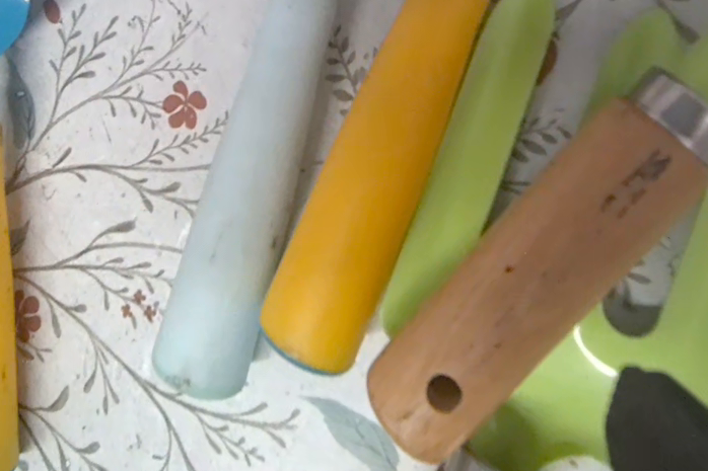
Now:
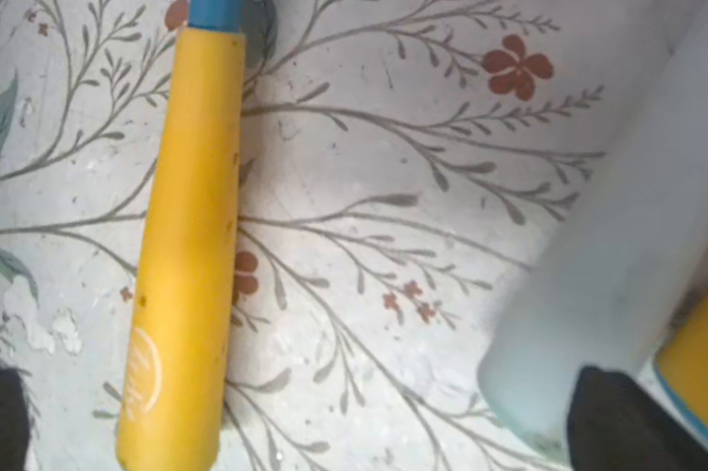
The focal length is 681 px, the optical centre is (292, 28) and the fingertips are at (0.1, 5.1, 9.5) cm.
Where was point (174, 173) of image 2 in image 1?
out of view
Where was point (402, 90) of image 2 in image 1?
[116, 141]
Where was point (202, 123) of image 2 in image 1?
out of view
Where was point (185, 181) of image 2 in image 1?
out of view
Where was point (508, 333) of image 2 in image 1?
[172, 310]
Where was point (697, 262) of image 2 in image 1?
[275, 222]
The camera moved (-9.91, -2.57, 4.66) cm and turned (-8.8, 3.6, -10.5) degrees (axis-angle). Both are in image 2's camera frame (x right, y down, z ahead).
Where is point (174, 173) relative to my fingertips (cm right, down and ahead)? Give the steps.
In image 1: out of view, so can't triangulate
Estimated depth ≈ 16.4 cm
Right of the camera ≈ -2.8 cm
Down from the camera ≈ 3.3 cm
From the fingertips = (right, down, depth) - fingertips = (-2.8, 3.3, 16.4) - (0.1, 5.1, 9.5) = (-2.9, -1.8, 6.9) cm
Would the fingertips close on that exact spot? no
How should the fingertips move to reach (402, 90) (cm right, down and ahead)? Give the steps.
In image 1: (116, 141)
Lens distortion: small
Without the rotation = (116, 141) rotated by (8.8, -3.6, 10.5) degrees = (63, -1)
Shift in x = 63 - 402 = -339 px
Pixels from centre = 63 - 292 = -229 px
Depth = (focal length * move right - pixels from centre * move ahead) / shift = (681 * (-9.91) - (-229) * 4.66) / (-339) = (-6748.71 - (-1067.14)) / (-339) = -5681.57 / (-339) = 16.8 cm
Right of the camera = (x - centre x) * depth / focal length = (402 - 292) * 16.8 / 681 = 2.7 cm
Down from the camera = (y - centre y) * depth / focal length = (90 - 28) * 16.8 / 681 = 1.5 cm
From the fingertips = (right, down, depth) - fingertips = (2.7, 1.5, 16.8) - (0.1, 5.1, 9.5) = (2.6, -3.6, 7.3) cm
Would the fingertips close on that exact spot? no
